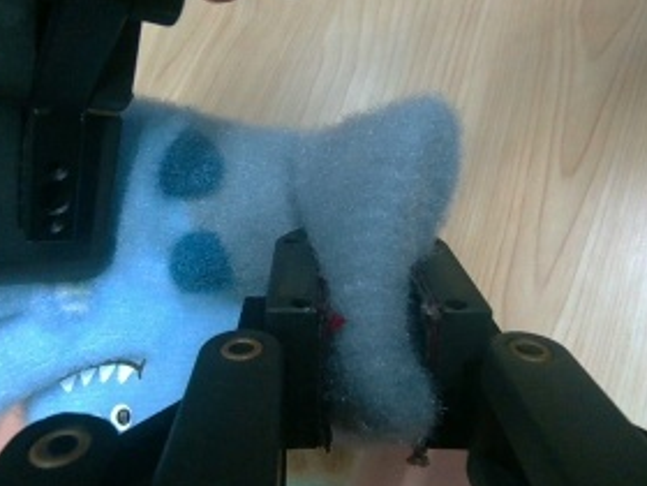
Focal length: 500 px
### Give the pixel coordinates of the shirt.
The camera can't see the shirt from here.

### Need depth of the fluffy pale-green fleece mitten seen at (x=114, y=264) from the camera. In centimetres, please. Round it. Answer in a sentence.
There isn't a fluffy pale-green fleece mitten in this view.

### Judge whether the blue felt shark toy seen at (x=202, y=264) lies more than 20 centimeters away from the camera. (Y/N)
N

